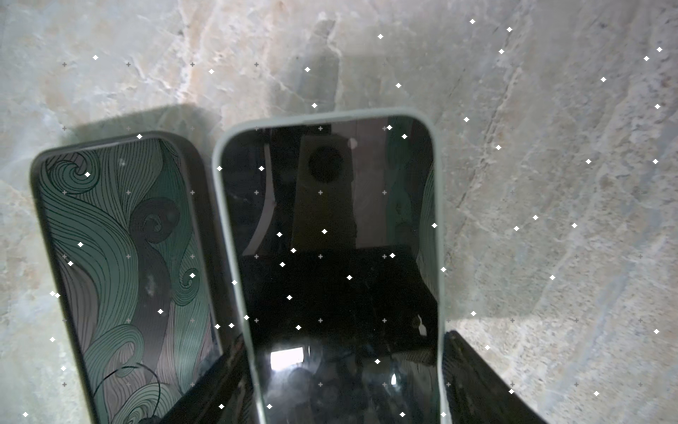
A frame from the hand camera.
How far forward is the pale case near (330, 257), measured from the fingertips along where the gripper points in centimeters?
1.0 cm
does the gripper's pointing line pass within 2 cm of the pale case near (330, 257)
no
